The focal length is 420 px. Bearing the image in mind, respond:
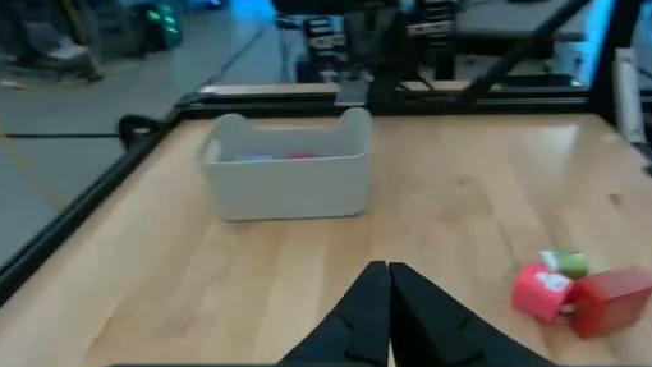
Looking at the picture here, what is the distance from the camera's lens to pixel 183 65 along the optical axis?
396.2 centimetres

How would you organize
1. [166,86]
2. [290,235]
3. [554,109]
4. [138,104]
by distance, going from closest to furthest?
[290,235] < [554,109] < [138,104] < [166,86]

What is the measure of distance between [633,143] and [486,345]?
676 mm

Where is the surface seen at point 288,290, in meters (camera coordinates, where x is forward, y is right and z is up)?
(0.394, -0.036, -0.103)

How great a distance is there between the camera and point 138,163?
0.63m

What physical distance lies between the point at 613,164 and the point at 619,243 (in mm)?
177

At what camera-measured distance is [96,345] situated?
35.6 centimetres

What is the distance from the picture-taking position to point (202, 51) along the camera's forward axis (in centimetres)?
433.4

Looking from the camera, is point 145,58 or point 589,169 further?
point 145,58

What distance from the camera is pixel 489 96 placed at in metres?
0.72

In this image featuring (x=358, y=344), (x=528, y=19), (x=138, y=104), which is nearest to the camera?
(x=358, y=344)

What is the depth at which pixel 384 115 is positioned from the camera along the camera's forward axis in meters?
0.72

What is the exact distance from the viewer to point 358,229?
0.47 m

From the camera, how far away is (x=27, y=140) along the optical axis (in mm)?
2824

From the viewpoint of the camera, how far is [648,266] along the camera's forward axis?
38.0cm

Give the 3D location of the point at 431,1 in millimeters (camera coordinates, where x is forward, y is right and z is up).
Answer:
(466, 119, 203)

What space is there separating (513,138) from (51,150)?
2.86 m

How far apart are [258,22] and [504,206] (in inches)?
201.56

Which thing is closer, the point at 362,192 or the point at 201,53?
the point at 362,192

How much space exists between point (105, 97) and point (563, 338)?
3.72m

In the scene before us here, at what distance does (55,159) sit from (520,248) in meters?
2.82

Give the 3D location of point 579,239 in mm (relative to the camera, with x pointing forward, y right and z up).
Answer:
(419, 269, -59)

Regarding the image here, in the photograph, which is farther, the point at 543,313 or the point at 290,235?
the point at 290,235
